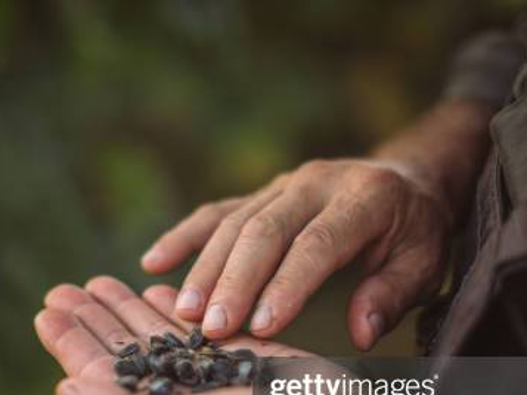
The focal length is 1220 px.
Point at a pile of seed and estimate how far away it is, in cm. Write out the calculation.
Location: (182, 364)
Endpoints: (115, 366), (257, 364)
Size in the image = √((257 - 115)² + (366 - 364)²) = 142 px
Actual size ≈ 6.9 cm
Distance = focal length · actual size / size in the image = 1220 · 6.9 / 142 = 59.3 cm
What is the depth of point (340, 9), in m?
0.97
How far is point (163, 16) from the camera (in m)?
0.88
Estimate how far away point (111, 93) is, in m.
0.95
